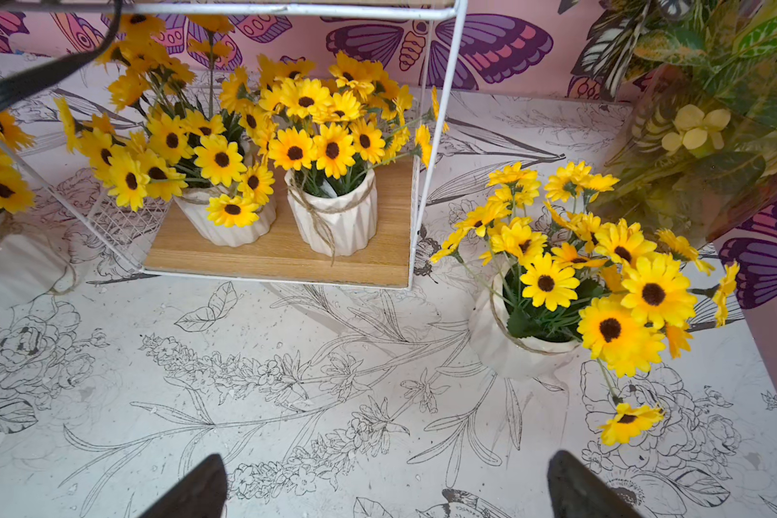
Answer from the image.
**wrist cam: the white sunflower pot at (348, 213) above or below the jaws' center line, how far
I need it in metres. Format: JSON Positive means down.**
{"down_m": -0.011}

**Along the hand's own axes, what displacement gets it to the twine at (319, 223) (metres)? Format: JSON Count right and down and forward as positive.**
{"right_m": -0.065, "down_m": -0.001, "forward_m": 0.230}

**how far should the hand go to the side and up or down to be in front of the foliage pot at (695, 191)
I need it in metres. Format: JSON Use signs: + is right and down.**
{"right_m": 0.288, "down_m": -0.025}

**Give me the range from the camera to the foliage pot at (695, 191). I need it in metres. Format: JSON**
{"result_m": 0.309}

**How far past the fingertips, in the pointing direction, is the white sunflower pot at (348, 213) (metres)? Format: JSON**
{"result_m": 0.225}

